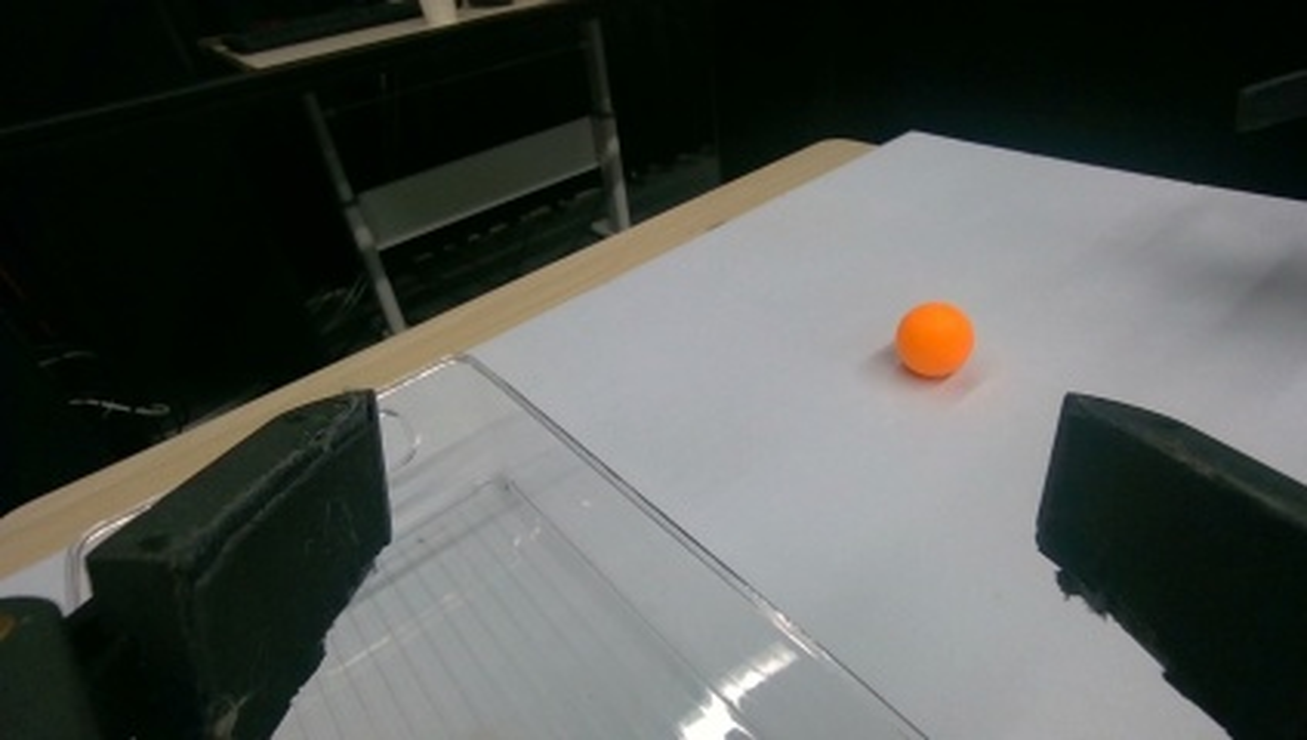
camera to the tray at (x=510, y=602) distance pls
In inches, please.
11.3 inches

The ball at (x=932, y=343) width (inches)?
1.6 inches

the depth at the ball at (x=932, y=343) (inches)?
13.9 inches

